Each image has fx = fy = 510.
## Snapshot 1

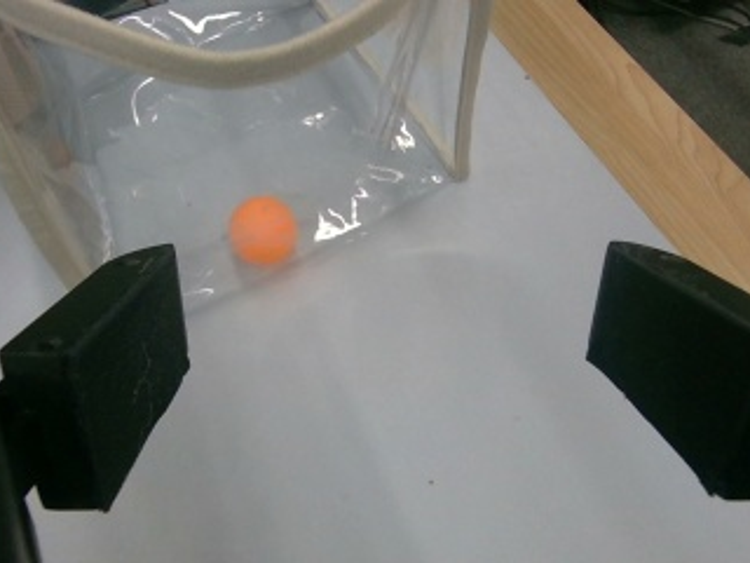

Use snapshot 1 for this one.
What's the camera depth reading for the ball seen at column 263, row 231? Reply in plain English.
The depth of the ball seen at column 263, row 231 is 0.32 meters.
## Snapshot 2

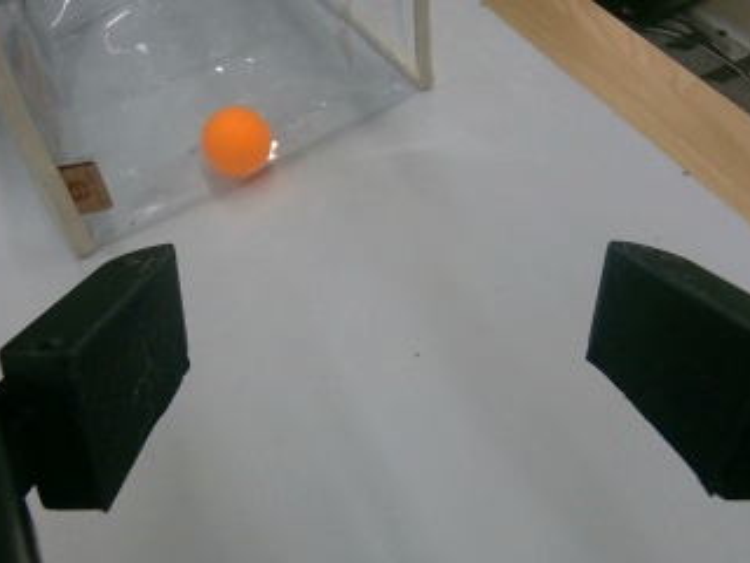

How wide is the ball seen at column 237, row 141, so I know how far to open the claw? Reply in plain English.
The real-world width of the ball seen at column 237, row 141 is close to 0.04 meters.
